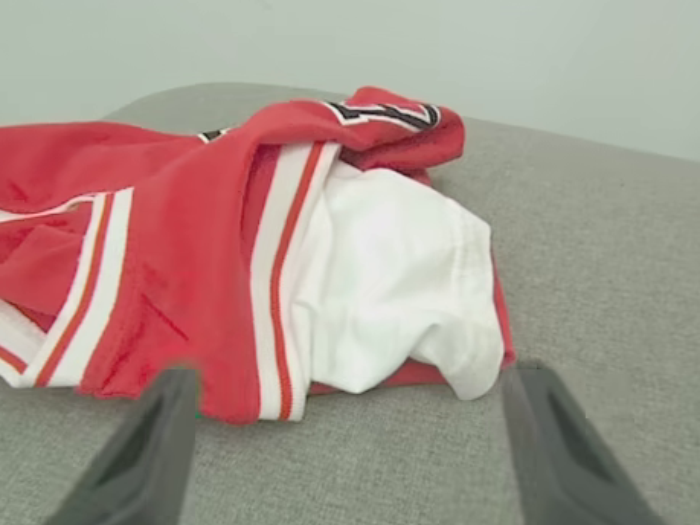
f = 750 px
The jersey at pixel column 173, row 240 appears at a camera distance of 0.234 m.
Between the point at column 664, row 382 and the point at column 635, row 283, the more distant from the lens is the point at column 635, row 283.
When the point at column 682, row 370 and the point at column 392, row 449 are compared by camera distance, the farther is the point at column 682, row 370.
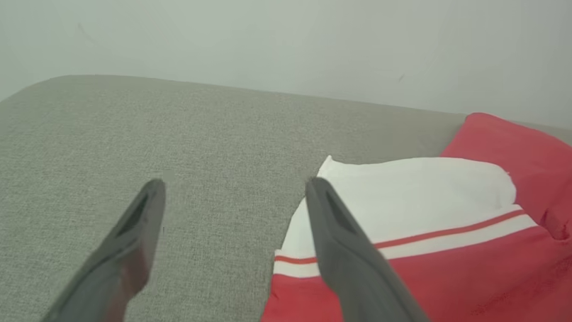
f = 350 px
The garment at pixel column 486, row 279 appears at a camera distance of 0.209 m.
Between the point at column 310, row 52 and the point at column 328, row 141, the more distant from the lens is the point at column 310, row 52.
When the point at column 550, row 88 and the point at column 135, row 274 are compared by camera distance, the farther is the point at column 550, row 88.
